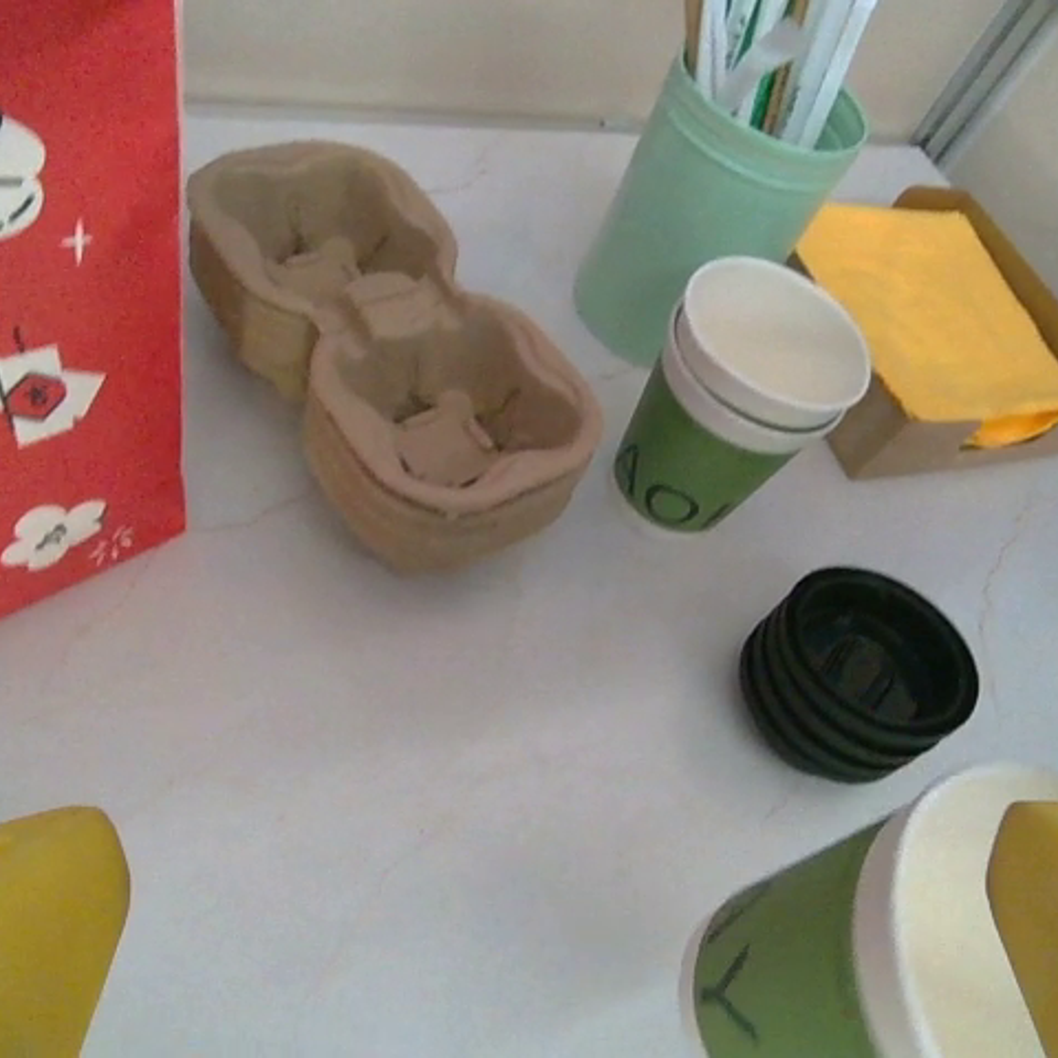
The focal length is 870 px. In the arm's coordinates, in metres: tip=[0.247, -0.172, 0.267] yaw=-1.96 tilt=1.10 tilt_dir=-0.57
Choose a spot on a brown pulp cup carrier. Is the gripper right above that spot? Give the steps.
Brown pulp cup carrier: pixel (455, 428)
Going straight down, the gripper lands at: (318, 1053)
Offset right in the image ≈ 0.021 m
Offset up in the image ≈ 0.237 m
Image right, in the arm's axes = (cos(yaw), sin(yaw)) = (cos(-1.96), sin(-1.96)) = (-0.379, -0.925)
Image up, in the arm's axes = (-sin(yaw), cos(yaw)) = (0.925, -0.379)
Move = offset right × image right + offset up × image up = 0.021 × (-0.379, -0.925) + 0.237 × (0.925, -0.379) = (0.211, -0.109) m
Goal = tip + move = (0.247, -0.172) + (0.211, -0.109) = (0.458, -0.281) m
Distance to move = √(0.211² + (-0.109)²) = 0.237 m
Lined up (within 0.02 m)? 0.237 ≥ 0.02, so no
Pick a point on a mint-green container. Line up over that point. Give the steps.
Mint-green container: pixel (713, 188)
Going straight down, the gripper lands at: (318, 1053)
Offset right in the image ≈ 0.127 m
Offset up in the image ≈ 0.357 m
Image right, in the arm's axes = (cos(yaw), sin(yaw)) = (cos(-1.96), sin(-1.96)) = (-0.379, -0.925)
Image up, in the arm's axes = (-sin(yaw), cos(yaw)) = (0.925, -0.379)
Move = offset right × image right + offset up × image up = 0.127 × (-0.379, -0.925) + 0.357 × (0.925, -0.379) = (0.282, -0.253) m
Goal = tip + move = (0.247, -0.172) + (0.282, -0.253) = (0.529, -0.425) m
Distance to move = √(0.282² + (-0.253)²) = 0.379 m
Lined up already (within 0.02 m)? 0.379 ≥ 0.02, so no
